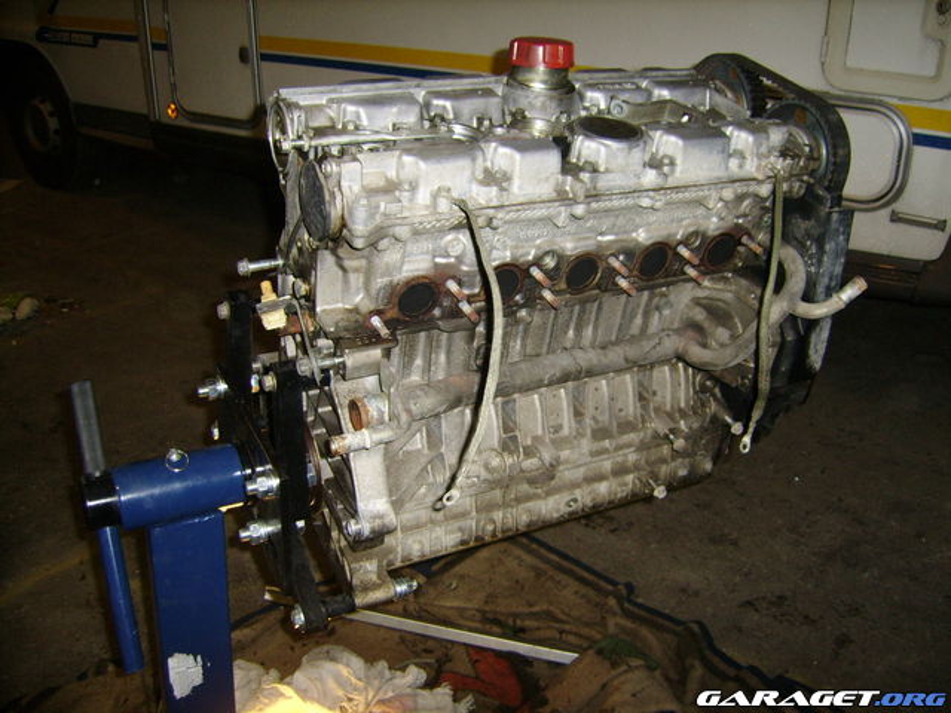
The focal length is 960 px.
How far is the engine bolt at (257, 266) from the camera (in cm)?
93.5
